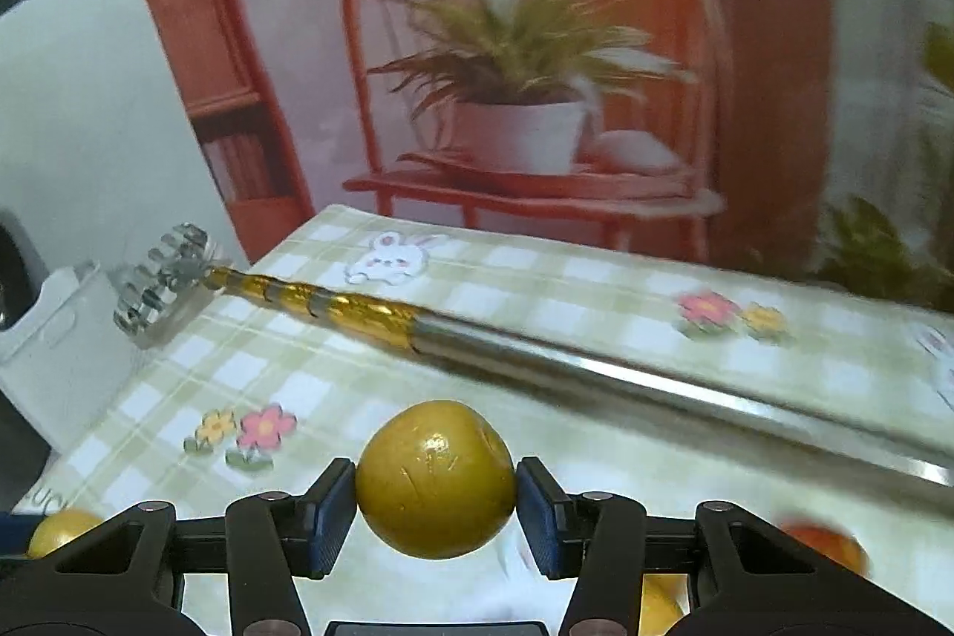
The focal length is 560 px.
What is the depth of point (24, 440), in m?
1.002
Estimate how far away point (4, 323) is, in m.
1.011
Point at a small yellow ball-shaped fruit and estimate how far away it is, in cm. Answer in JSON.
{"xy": [434, 480], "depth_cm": 12.4}
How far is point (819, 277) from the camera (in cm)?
50.9
